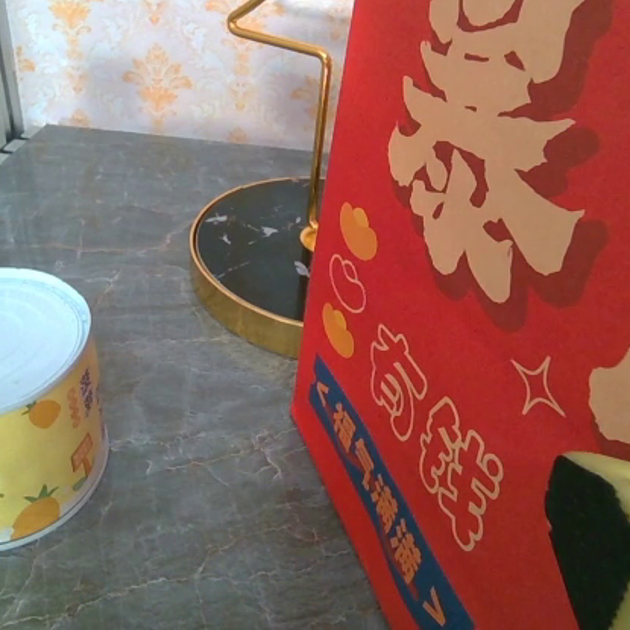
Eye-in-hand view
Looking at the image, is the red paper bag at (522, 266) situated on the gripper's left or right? Right
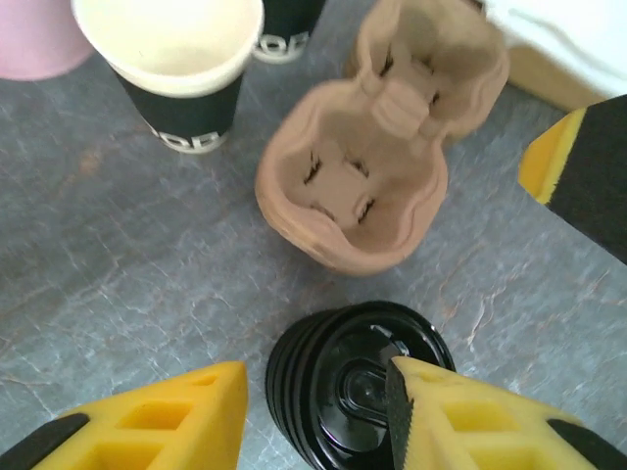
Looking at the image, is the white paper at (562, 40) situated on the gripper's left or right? Right
